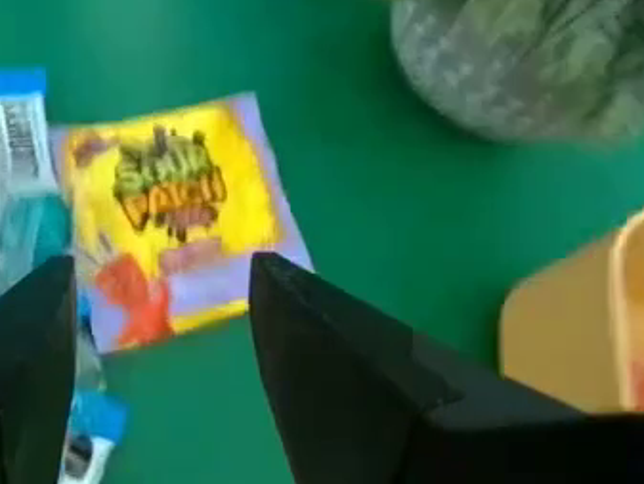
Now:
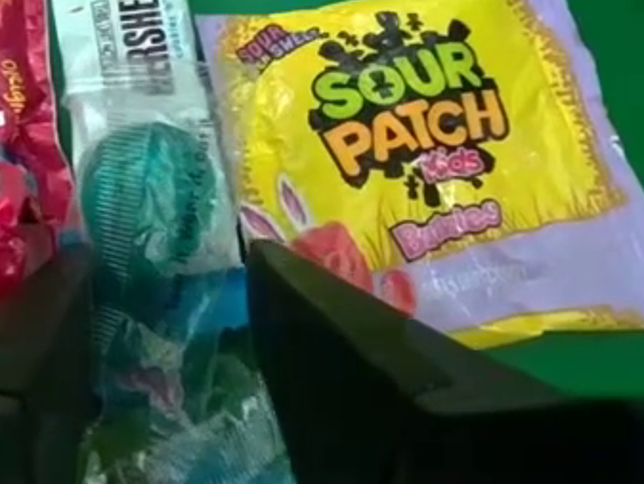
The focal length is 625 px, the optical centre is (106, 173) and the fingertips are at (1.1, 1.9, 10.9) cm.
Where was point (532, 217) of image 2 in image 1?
[238, 245]
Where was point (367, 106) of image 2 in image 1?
[146, 182]
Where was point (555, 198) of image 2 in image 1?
[251, 234]
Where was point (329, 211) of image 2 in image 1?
[124, 246]
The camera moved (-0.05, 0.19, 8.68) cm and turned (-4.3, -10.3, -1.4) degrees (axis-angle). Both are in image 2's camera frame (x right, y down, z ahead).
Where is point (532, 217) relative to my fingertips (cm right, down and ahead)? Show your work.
Same point in image 1: (238, 245)
Lens distortion: small
Corrected for the turn = (238, 245) rotated by (4.3, 10.3, 1.4) degrees = (359, 205)
Disparity in x = 359 - 532 = -173 px
Pixels from centre = 359 - 106 = 253 px
Depth = (focal length * move right - pixels from centre * move ahead) / disparity = (625 * (-0.05) - 253 * 8.68) / (-173) = (-31.25 - 2196.04) / (-173) = -2227.29 / (-173) = 12.9 cm
Right of the camera = (x - centre x) * depth / focal length = (532 - 106) * 12.9 / 625 = 8.8 cm
Down from the camera = (y - centre y) * depth / focal length = (217 - 173) * 12.9 / 625 = 0.9 cm
From the fingertips = (right, down, depth) - fingertips = (8.8, 0.9, 12.9) - (1.1, 1.9, 10.9) = (7.7, -1.0, 2.0) cm
Between the fingers? no
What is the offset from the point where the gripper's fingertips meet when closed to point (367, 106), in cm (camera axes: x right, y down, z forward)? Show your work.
Same point in image 1: (146, 182)
Lens distortion: small
Corrected for the turn = (146, 182) rotated by (4.3, 10.3, 1.4) degrees = (262, 137)
Disparity in x = 262 - 367 = -105 px
Pixels from centre = 262 - 106 = 156 px
Depth = (focal length * move right - pixels from centre * move ahead) / disparity = (625 * (-0.05) - 156 * 8.68) / (-105) = (-31.25 - 1354.08) / (-105) = -1385.33 / (-105) = 13.2 cm
Right of the camera = (x - centre x) * depth / focal length = (367 - 106) * 13.2 / 625 = 5.5 cm
Down from the camera = (y - centre y) * depth / focal length = (106 - 173) * 13.2 / 625 = -1.4 cm
From the fingertips = (right, down, depth) - fingertips = (5.5, -1.4, 13.2) - (1.1, 1.9, 10.9) = (4.4, -3.3, 2.3) cm
Between the fingers? no
